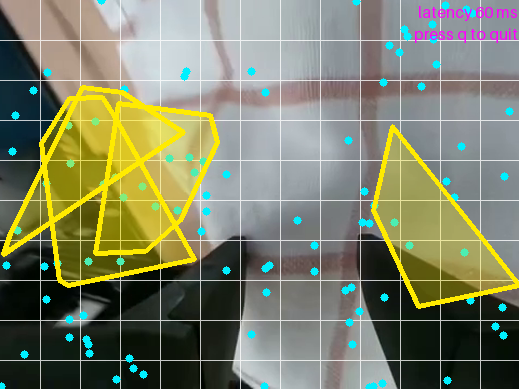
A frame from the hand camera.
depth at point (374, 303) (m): 0.092
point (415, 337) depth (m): 0.071
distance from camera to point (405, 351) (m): 0.076
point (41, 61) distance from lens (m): 0.260
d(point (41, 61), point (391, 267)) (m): 0.286
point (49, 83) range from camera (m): 0.272
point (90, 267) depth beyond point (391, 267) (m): 0.327
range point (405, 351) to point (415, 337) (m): 0.007
